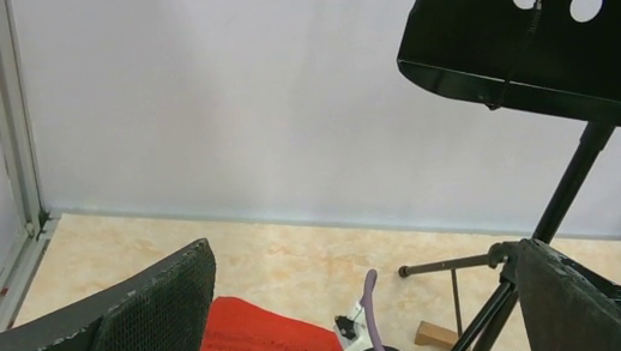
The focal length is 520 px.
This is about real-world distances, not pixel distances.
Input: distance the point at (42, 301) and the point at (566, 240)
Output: Just about 90.1 centimeters.
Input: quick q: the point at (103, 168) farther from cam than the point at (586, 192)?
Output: no
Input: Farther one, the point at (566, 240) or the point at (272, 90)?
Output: The point at (566, 240) is farther.
